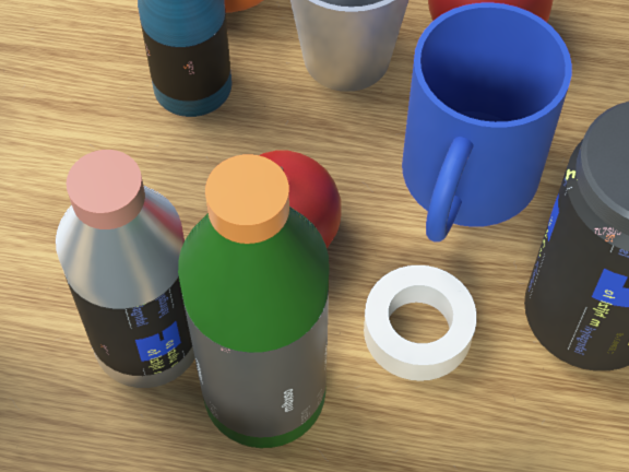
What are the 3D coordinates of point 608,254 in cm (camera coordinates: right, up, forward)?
(12.1, -0.7, 50.2)

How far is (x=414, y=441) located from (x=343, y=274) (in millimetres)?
96

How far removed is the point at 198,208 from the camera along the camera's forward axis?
2.119 feet

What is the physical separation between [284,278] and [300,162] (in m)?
0.151

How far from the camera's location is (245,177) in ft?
1.431

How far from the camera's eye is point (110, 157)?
48.6cm

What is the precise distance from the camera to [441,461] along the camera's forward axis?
22.69 inches

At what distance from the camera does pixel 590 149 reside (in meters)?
0.495

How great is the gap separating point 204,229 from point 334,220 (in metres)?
0.151

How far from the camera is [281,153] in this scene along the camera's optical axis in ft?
1.979

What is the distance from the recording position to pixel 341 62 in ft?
2.152

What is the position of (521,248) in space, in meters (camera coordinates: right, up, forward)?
(0.108, -0.007, 0.634)

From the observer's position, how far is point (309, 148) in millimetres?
665

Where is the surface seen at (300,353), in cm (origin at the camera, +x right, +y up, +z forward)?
(-0.6, -4.8, 49.9)

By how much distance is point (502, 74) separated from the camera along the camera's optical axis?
639 mm

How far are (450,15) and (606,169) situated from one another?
0.142 m
